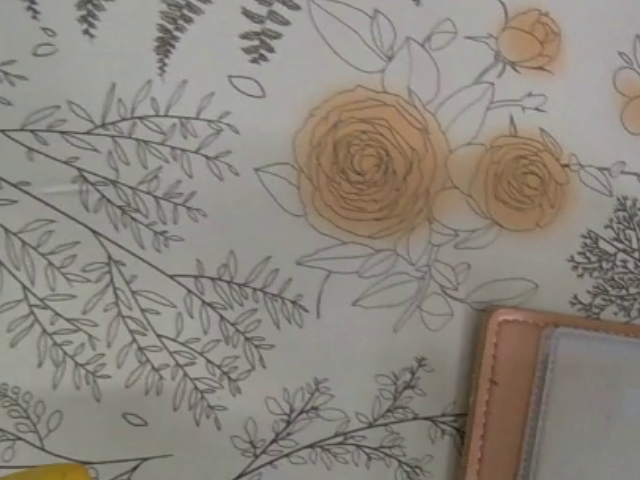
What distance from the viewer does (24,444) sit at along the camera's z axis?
0.145 meters

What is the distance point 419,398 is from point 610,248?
0.068m

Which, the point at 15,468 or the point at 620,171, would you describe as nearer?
the point at 15,468

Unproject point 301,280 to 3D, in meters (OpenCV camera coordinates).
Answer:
(-0.004, 0.010, 0.155)

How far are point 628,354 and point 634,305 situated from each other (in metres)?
0.014

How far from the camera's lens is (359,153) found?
0.158m

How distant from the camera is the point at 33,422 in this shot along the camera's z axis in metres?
0.146

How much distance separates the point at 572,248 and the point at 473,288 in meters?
0.031

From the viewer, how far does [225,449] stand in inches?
5.90

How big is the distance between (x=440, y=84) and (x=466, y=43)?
14mm

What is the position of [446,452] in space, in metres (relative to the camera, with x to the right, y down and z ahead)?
(0.033, 0.055, 0.155)

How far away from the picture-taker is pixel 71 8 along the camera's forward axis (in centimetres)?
15.4

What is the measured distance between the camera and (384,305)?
0.513 feet

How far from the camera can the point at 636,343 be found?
163 mm

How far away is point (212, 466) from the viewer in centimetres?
14.9

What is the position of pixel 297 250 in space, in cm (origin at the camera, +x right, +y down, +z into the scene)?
(-0.5, 0.3, 15.5)

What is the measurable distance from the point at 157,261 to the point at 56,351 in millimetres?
30

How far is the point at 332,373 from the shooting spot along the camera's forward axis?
15.4 cm

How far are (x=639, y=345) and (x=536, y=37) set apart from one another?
9.1cm
